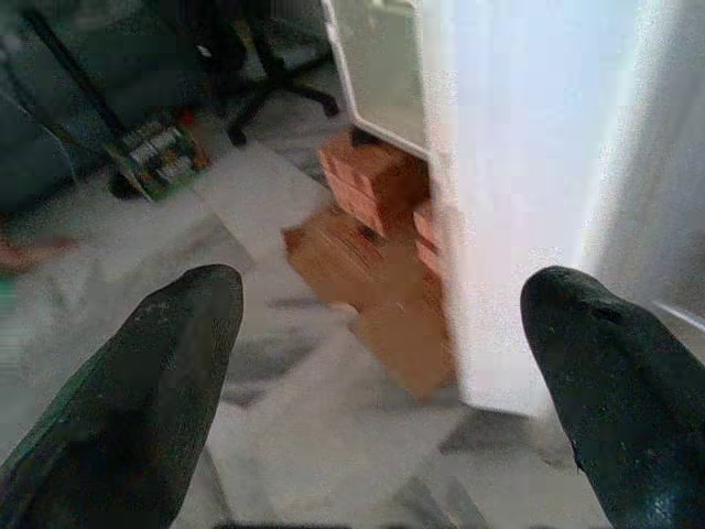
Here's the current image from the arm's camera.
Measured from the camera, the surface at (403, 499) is 74.9 cm away.
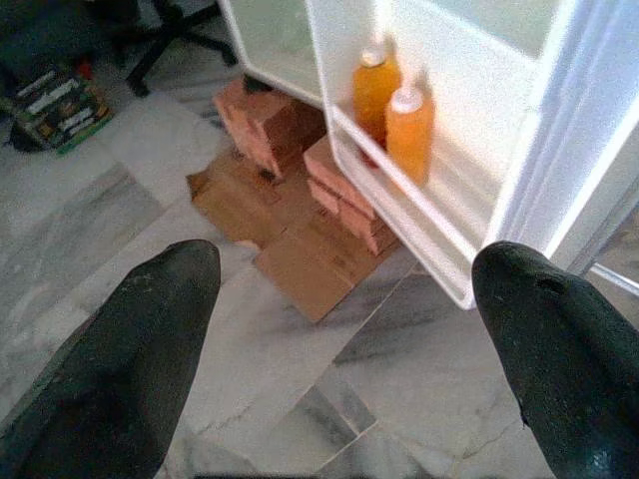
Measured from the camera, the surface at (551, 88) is 23.6 cm away.
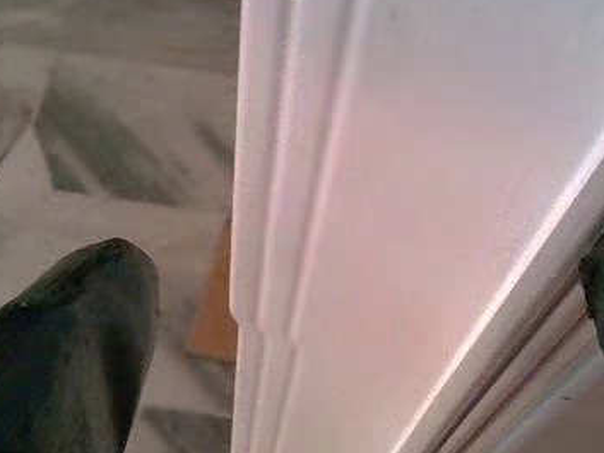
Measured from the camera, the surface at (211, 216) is 99.5 cm away.
